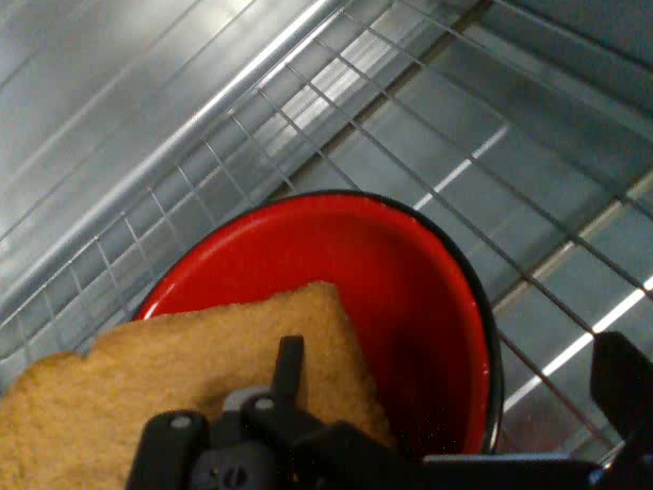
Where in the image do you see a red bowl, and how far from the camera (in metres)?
[414, 275], 0.216 metres

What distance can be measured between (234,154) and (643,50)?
23.0 cm

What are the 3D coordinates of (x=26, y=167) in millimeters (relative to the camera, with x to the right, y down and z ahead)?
(-182, -47, 394)

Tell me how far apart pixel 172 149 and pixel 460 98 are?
0.594 ft

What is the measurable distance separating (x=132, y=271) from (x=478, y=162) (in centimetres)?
21.5

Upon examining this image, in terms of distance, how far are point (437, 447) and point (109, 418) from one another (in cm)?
10.9

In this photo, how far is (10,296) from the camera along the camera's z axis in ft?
1.392

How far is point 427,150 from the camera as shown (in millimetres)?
338

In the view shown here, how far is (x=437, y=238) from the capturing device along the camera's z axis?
0.664ft

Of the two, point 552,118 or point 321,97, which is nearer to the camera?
point 552,118

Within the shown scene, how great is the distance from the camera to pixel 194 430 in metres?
0.122

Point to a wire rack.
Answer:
[255,168]

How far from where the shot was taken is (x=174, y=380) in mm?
227

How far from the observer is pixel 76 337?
0.395 meters

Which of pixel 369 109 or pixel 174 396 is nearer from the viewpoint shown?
pixel 174 396

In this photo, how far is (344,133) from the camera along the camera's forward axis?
36.6cm

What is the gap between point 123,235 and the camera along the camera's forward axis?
1.338ft

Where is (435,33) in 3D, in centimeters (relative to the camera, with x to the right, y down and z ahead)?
(6.1, -11.9, 36.4)

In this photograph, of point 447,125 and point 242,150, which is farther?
point 242,150
